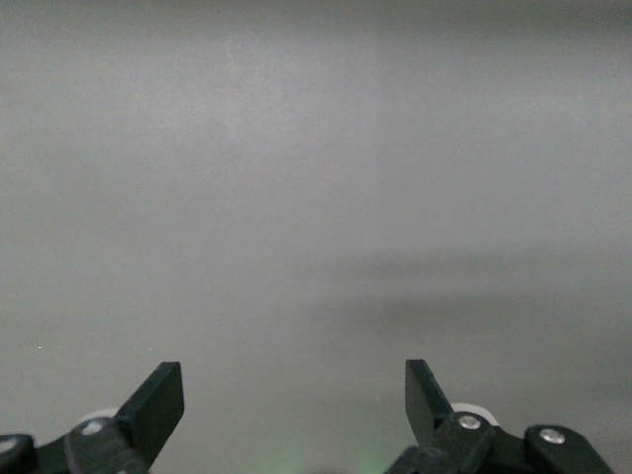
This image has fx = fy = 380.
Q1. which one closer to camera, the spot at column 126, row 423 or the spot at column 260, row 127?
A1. The spot at column 126, row 423

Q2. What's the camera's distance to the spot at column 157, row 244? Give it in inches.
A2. 23.5in

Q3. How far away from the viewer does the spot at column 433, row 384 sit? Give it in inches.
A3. 5.0in

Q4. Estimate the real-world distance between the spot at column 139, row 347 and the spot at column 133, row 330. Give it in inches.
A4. 1.2in

